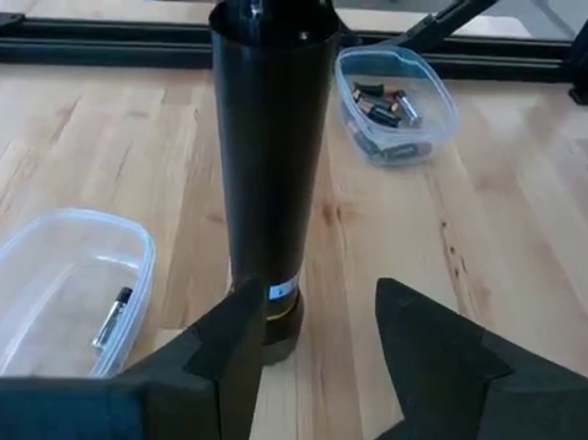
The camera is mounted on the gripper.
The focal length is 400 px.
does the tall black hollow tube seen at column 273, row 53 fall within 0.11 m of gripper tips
yes
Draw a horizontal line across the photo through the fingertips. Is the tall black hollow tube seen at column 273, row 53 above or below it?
above
